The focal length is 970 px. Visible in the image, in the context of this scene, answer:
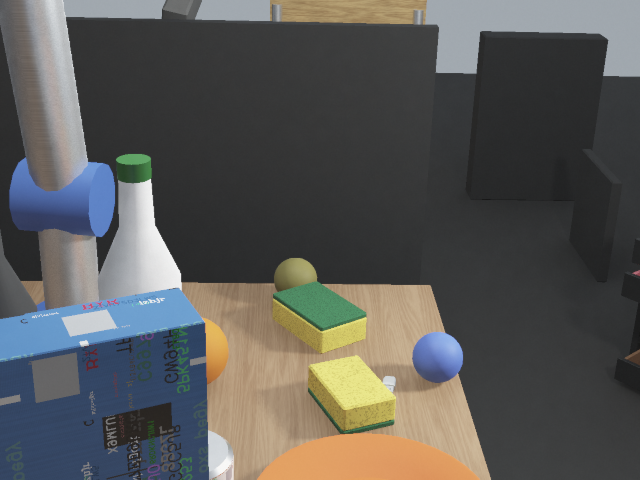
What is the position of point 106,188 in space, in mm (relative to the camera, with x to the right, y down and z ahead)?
(-242, -58, 1092)

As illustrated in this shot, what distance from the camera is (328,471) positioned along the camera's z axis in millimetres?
921

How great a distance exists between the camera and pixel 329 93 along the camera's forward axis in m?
1.37

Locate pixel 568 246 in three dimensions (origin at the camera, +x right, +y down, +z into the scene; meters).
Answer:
(0.827, 0.022, 3.213)

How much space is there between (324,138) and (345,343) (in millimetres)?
365

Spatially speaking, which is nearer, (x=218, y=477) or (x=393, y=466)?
(x=218, y=477)

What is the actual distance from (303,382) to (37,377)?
1.751 feet

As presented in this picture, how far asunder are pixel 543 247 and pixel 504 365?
32.07 inches

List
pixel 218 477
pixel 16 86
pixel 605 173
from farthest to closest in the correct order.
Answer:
pixel 605 173
pixel 16 86
pixel 218 477

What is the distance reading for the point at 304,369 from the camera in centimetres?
110.8

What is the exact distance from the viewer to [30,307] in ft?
2.68

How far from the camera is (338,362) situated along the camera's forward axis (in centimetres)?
105.7

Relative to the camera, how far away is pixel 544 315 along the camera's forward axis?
108.35 inches

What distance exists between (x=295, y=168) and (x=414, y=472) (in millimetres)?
606

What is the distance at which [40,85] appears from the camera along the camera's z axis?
0.98 meters

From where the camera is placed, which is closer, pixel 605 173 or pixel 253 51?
pixel 253 51

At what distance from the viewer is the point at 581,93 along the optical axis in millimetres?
3441

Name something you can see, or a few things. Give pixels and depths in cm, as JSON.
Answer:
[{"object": "sponge", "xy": [319, 316], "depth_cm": 115.0}]
